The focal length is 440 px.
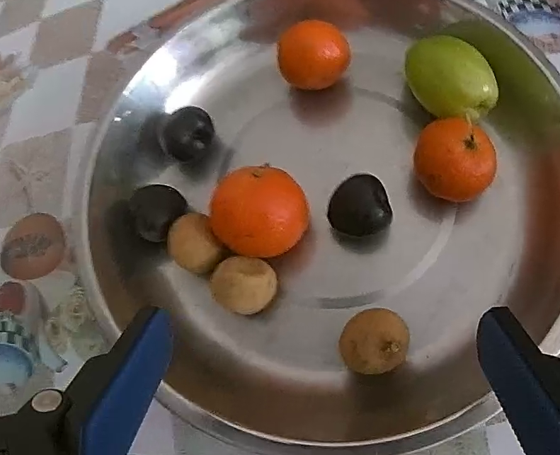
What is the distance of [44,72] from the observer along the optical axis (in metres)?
0.271

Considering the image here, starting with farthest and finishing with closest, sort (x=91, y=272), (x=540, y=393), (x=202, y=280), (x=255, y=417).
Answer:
(x=202, y=280), (x=91, y=272), (x=255, y=417), (x=540, y=393)

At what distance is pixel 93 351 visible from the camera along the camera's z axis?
0.194 meters

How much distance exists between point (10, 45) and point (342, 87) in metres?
0.286

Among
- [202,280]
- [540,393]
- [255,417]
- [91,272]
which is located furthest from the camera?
[202,280]

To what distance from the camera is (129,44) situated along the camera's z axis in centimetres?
26.1

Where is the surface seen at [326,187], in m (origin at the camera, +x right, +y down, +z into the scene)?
(0.022, -0.019, 0.202)

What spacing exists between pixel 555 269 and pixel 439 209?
60 millimetres

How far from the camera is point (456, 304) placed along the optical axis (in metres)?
0.172

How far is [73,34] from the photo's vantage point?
279 millimetres

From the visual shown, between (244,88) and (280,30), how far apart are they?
39 mm

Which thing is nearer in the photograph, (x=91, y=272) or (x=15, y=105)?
(x=91, y=272)

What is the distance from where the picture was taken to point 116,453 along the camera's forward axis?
0.077 meters

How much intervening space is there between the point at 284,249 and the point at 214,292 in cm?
3.5

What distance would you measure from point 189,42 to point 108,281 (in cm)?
13.0

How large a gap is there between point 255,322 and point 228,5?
0.538 ft

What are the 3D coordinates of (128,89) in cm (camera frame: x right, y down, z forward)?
(-7.9, -6.9, 20.5)

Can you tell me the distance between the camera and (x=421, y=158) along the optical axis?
0.575 ft

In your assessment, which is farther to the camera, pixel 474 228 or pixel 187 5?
pixel 187 5

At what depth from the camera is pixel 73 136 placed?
0.796 ft

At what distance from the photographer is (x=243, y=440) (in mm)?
139

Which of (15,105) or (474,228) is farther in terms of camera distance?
(15,105)

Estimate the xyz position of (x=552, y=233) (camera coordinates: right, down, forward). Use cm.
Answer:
(11.7, 0.5, 16.1)
